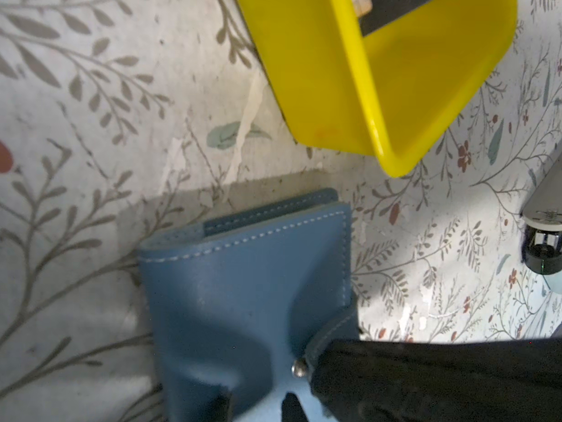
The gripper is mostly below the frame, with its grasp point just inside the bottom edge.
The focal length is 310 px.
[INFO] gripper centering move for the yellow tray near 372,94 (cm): right: 3; up: 8
